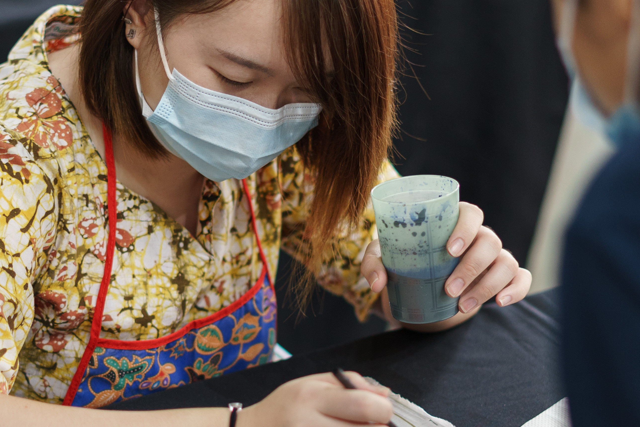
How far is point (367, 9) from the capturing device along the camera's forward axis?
1.11 metres

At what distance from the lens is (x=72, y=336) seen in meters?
1.19

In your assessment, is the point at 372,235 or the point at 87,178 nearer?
the point at 87,178

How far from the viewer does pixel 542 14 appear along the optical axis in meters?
2.32

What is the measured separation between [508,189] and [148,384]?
50.4 inches

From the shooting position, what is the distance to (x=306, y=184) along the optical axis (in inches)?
54.9

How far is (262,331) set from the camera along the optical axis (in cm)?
135

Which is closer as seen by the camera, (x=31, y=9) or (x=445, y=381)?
(x=445, y=381)

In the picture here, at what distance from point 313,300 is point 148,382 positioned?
2.78ft

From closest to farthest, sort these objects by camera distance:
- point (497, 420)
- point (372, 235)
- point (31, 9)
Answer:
point (497, 420), point (372, 235), point (31, 9)

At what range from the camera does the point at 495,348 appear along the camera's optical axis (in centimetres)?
121

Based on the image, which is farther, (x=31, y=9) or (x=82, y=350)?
(x=31, y=9)

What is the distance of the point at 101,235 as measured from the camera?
46.4 inches

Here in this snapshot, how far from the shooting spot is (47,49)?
1.22 metres

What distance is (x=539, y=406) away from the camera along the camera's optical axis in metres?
1.11

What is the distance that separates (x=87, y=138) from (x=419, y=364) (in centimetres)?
38

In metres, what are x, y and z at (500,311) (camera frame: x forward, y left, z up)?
(1.28, -0.18, -0.10)

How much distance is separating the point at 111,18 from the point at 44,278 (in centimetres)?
24

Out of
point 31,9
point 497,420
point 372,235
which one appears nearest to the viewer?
point 497,420

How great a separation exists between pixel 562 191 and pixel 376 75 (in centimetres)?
217

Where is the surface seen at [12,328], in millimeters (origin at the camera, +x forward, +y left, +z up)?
(1040, 257, -96)

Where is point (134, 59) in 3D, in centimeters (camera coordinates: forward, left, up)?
(116, 17, 14)

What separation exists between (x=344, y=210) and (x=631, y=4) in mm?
768
